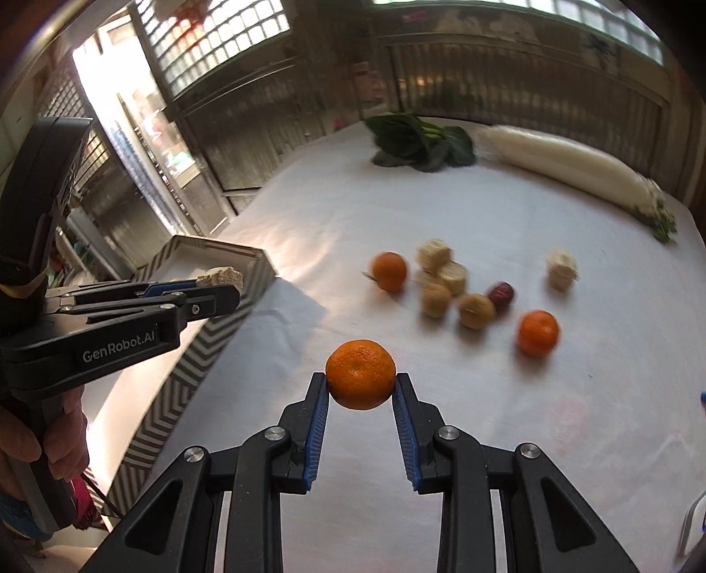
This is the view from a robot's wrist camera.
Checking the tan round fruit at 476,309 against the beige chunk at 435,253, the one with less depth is the tan round fruit.
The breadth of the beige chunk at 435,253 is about 2.8 cm.
